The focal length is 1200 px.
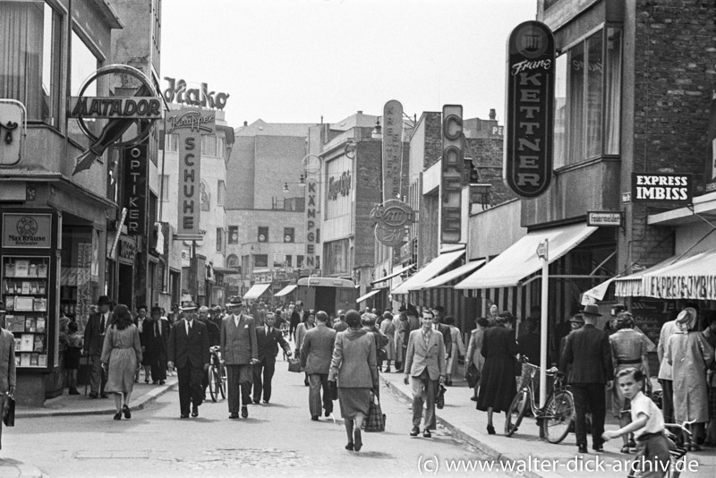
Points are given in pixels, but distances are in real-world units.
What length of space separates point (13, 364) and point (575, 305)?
1343 centimetres

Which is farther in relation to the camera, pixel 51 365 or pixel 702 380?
pixel 51 365

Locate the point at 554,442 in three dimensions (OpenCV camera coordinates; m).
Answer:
(2.55, 2.64, 15.52)

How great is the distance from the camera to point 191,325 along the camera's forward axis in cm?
1955

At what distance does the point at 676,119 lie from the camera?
20.0 meters

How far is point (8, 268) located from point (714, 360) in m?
12.2

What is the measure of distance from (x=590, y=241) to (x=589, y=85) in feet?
9.60

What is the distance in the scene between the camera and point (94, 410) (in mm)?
19938

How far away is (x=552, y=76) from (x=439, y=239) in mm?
14164

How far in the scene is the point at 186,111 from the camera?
156 ft

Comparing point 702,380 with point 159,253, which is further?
point 159,253

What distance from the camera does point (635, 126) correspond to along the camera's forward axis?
19969 mm

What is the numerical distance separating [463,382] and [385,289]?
1342 inches

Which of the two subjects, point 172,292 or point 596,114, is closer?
point 596,114

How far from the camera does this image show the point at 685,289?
48.6ft

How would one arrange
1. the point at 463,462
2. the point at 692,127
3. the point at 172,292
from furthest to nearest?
the point at 172,292 → the point at 692,127 → the point at 463,462

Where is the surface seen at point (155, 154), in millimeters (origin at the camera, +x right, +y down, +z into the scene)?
(-7608, -3174, 44906)

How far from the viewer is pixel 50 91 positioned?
21.7 m

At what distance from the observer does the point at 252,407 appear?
71.3ft

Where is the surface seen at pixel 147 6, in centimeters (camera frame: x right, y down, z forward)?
(-723, -797, 4106)

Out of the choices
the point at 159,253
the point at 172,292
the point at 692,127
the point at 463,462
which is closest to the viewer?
the point at 463,462

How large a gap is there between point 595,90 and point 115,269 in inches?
590

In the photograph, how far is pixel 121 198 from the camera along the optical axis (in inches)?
1272
